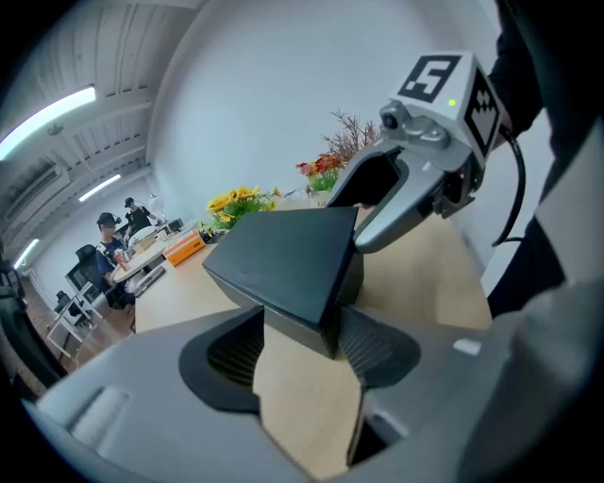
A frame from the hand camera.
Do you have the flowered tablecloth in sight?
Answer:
No.
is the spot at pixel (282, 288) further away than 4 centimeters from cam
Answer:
Yes.
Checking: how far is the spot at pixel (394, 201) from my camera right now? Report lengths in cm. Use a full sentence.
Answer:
In camera coordinates, the spot at pixel (394, 201) has a depth of 9.0 centimeters.
